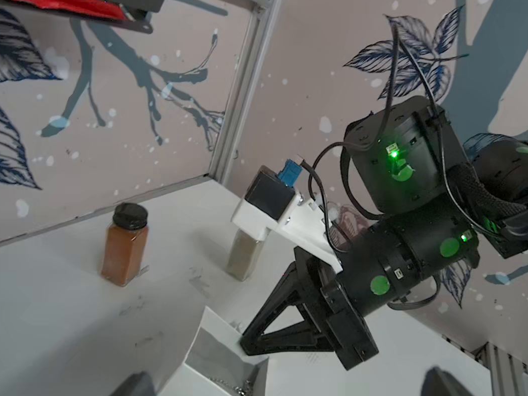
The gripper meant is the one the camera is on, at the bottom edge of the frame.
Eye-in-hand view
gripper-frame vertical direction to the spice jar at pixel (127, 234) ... down
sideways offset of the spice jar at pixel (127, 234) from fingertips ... left: 21.1 cm
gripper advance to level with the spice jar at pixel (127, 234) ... 31.4 cm
